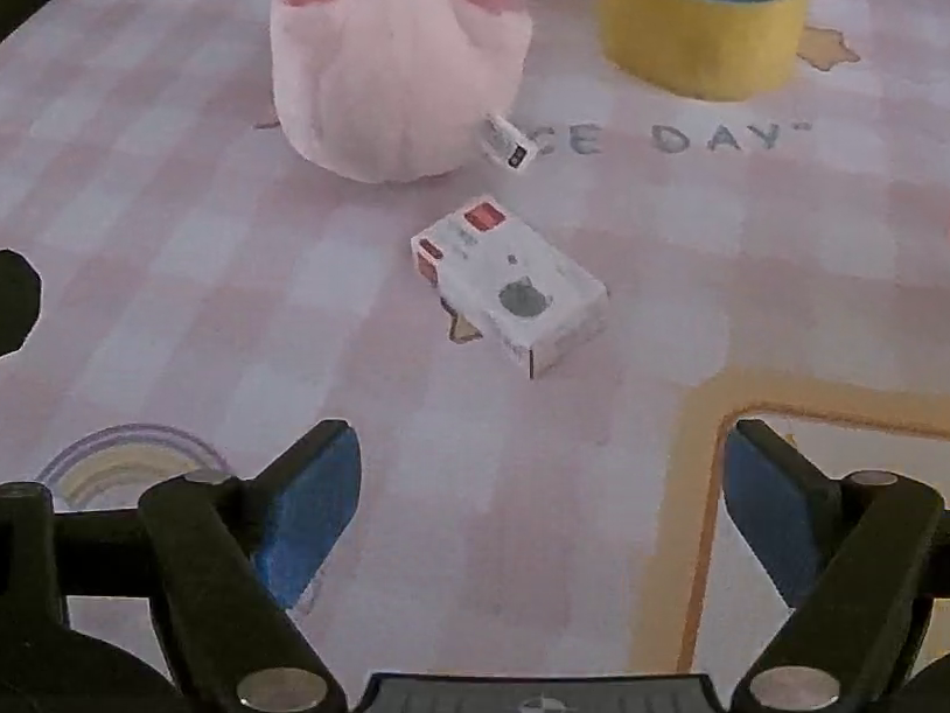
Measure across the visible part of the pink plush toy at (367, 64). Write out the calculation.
Actual size ≈ 7.8 cm
Edges: (272, 64), (524, 64)
Size in the image = 524 - 272 = 252 px
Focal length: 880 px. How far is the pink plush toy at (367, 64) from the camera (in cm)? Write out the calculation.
Depth = focal length × actual size / size in the image = 880 × 7.8 / 252 = 27.2 cm
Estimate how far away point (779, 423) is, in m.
0.227
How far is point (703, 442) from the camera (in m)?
0.223
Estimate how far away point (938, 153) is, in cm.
30.9
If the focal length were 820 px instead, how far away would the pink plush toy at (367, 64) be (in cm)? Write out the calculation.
Depth = focal length × actual size / size in the image = 820 × 7.8 / 252 = 25.4 cm
